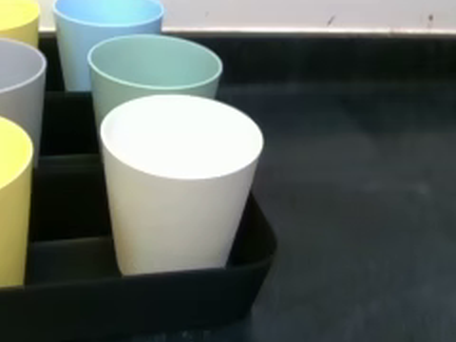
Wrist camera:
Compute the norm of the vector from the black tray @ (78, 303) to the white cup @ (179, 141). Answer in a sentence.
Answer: The Euclidean distance from the black tray @ (78, 303) to the white cup @ (179, 141) measures 9.9 cm.
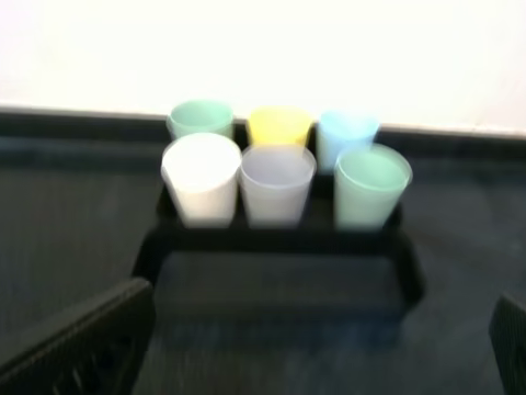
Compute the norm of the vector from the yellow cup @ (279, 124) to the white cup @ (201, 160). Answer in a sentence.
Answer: The Euclidean distance from the yellow cup @ (279, 124) to the white cup @ (201, 160) measures 12.4 cm.
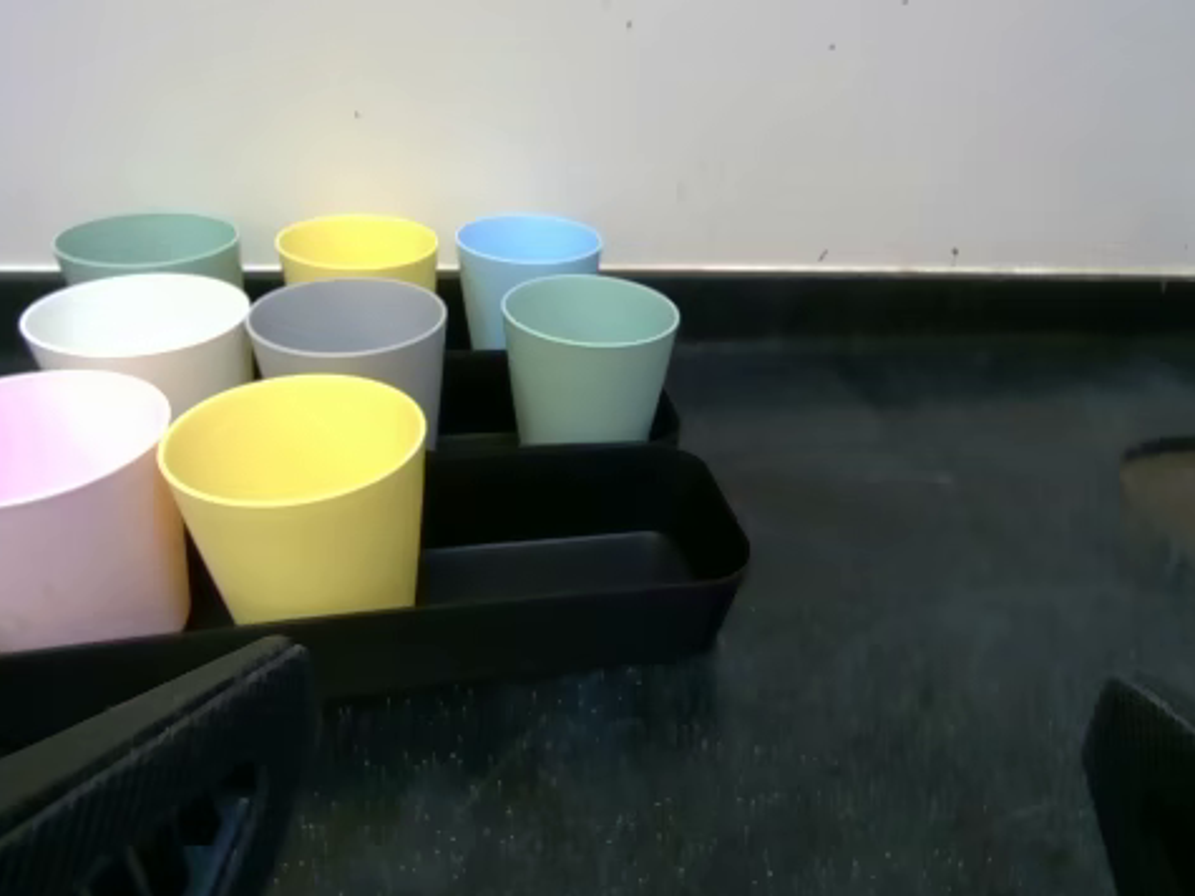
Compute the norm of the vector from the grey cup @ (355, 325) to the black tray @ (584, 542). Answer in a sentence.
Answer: The Euclidean distance from the grey cup @ (355, 325) to the black tray @ (584, 542) measures 13.6 cm.
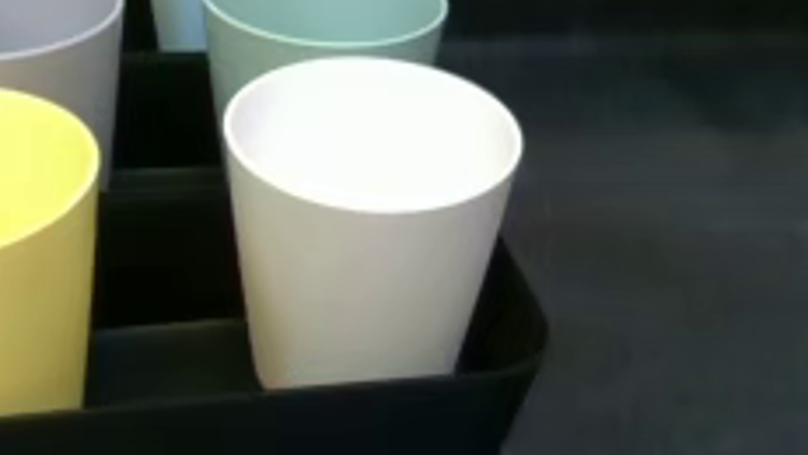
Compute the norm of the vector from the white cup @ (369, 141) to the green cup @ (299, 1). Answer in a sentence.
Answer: The Euclidean distance from the white cup @ (369, 141) to the green cup @ (299, 1) measures 8.8 cm.
